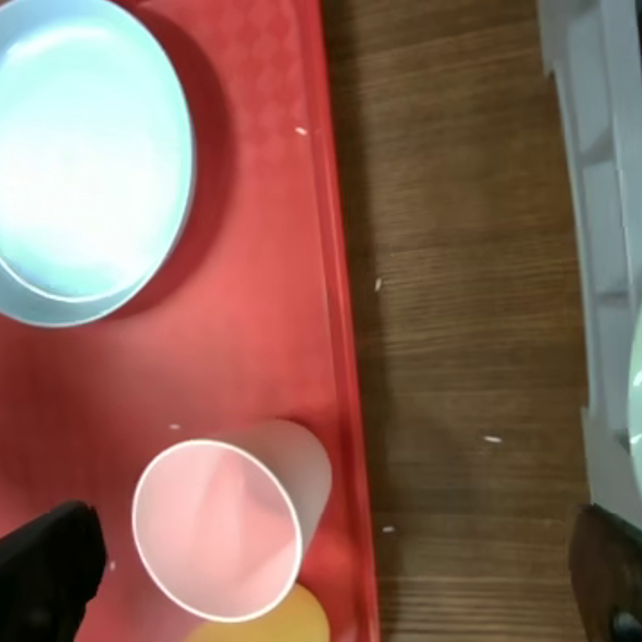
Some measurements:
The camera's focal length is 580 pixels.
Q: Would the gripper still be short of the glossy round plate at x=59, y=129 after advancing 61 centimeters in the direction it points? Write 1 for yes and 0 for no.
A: 0
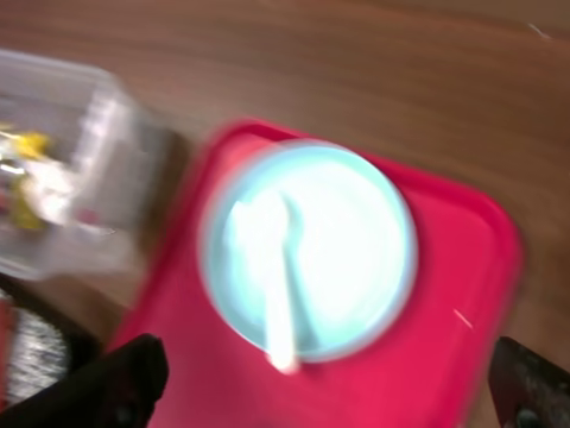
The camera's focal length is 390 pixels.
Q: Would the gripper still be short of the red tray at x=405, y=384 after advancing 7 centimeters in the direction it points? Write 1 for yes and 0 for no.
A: 1
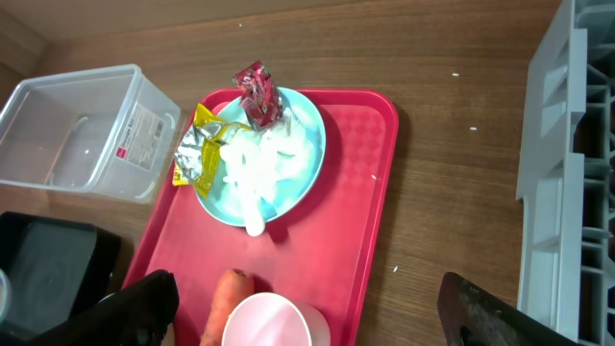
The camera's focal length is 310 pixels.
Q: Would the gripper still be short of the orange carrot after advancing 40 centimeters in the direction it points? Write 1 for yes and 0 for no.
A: 0
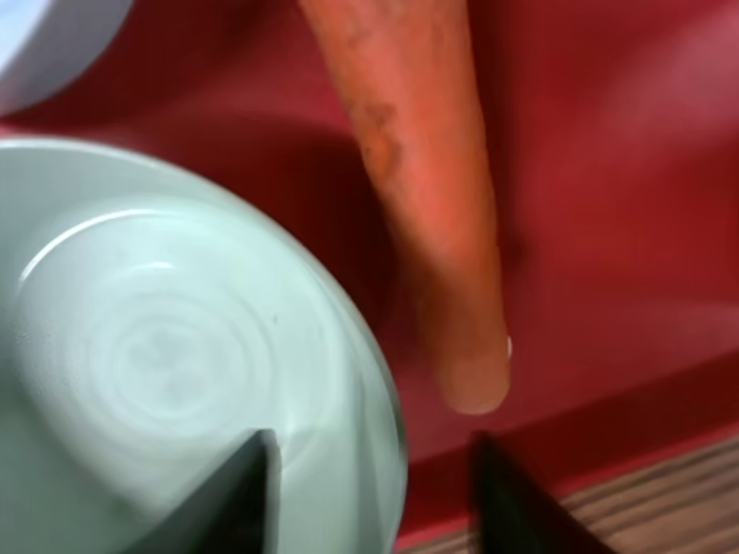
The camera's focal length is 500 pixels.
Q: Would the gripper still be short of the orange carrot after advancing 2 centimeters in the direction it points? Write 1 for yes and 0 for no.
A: 1
